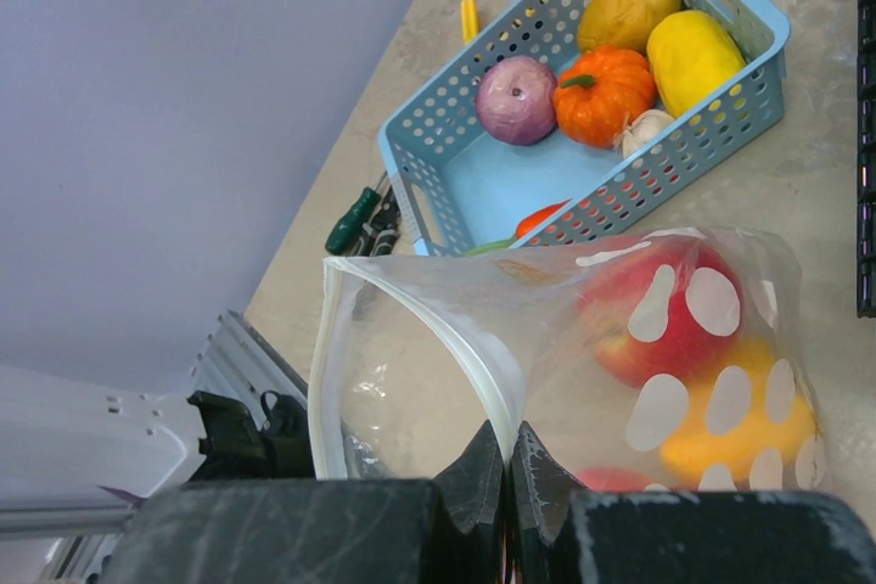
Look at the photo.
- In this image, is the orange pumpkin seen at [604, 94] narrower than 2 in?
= Nope
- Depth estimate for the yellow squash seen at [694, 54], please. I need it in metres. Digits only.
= 0.368
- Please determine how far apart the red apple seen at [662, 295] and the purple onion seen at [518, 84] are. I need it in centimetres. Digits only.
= 33.0
